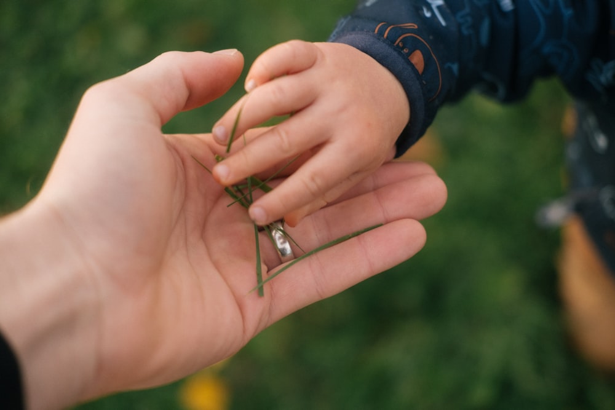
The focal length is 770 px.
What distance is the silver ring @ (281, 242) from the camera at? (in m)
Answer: Estimated at 0.327 m.
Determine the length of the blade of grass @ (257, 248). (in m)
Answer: Around 0.048 m, longest side.
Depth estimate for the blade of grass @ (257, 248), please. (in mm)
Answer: It's 313 mm away.
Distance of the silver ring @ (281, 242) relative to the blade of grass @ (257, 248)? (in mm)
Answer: Estimated: 17 mm.
